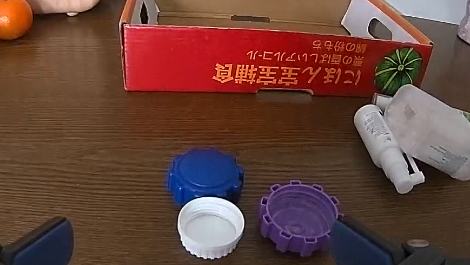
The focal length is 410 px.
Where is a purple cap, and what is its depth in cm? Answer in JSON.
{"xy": [299, 215], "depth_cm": 25.0}
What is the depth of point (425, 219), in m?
0.27
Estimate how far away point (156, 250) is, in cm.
24.2
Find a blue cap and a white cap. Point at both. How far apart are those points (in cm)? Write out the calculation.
Blue cap: at (200, 171), depth: about 28.1 cm
White cap: at (209, 223), depth: about 24.5 cm
Gap across the image: about 2.8 cm
Depth gap = 28.1 - 24.5 = 3.6 cm
Distance = sqrt(gap across the image^2 + depth gap^2) = sqrt(2.8^2 + 3.6^2) = 4.6 cm
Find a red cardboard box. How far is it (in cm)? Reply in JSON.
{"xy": [191, 32], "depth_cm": 36.1}
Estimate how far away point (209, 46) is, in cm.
37.1
